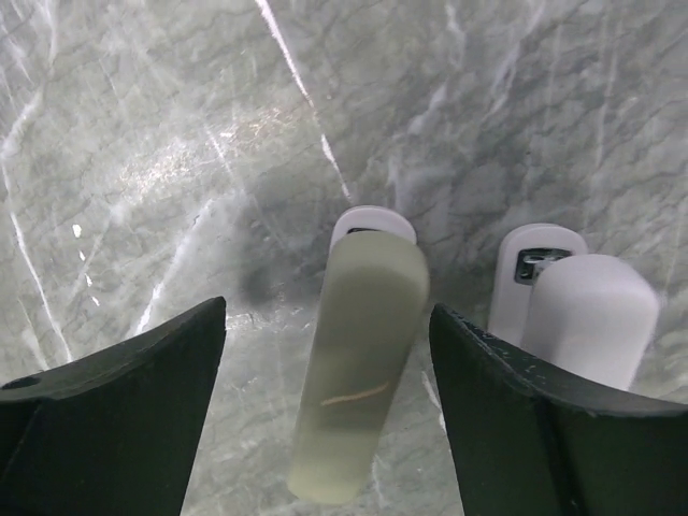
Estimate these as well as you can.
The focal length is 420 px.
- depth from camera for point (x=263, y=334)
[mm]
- About 171 mm.
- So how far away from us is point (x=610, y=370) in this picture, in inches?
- It's 4.6 in away.
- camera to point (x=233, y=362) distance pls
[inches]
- Roughly 6.9 in.
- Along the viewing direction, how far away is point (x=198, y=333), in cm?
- That's 12.2 cm.
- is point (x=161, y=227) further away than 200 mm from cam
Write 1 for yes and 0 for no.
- 0
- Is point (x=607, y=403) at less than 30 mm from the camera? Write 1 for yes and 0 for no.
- 0
